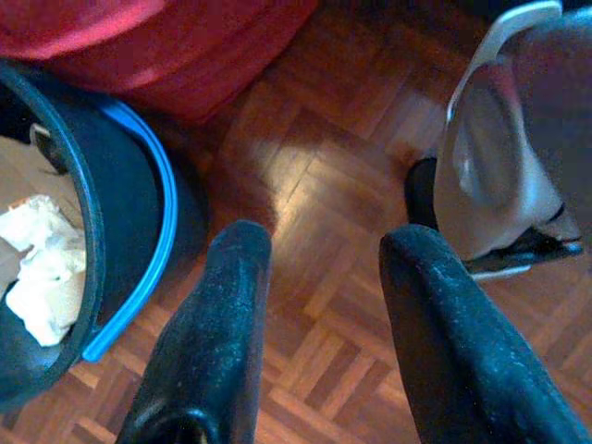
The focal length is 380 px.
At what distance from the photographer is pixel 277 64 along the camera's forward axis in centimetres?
51.4

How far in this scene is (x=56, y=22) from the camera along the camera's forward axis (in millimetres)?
261

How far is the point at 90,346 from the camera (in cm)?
28.7

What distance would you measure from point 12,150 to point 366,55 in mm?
420

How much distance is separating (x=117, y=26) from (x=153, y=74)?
0.075 meters

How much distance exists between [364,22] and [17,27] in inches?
15.22

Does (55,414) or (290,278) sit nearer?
(290,278)

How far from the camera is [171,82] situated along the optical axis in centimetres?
39.3

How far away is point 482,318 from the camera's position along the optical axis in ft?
0.200

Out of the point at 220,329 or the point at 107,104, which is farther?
the point at 107,104

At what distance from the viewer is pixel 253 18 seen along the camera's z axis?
397mm

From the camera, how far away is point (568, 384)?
50.0 cm

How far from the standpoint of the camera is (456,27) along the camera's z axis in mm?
468

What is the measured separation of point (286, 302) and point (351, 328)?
0.103m

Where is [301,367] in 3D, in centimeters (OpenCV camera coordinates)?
(0.5, 22.7, 56.5)

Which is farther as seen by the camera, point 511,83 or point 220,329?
point 511,83

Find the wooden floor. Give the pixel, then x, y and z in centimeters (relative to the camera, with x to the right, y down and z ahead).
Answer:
(314,232), at (2.5, 2.0, 53.8)

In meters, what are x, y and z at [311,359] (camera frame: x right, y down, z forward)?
(0.020, 0.213, 0.560)
